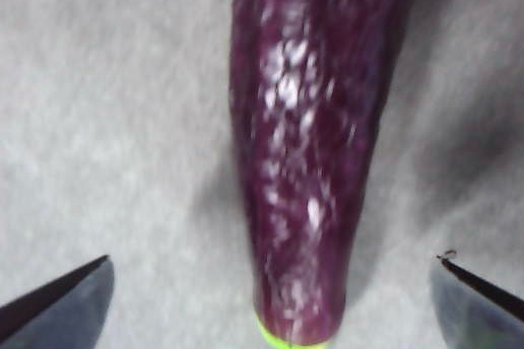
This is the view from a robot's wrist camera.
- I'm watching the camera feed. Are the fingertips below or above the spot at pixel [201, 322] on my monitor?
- Above.
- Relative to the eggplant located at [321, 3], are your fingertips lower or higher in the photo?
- Lower.
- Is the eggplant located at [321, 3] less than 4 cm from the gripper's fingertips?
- No.
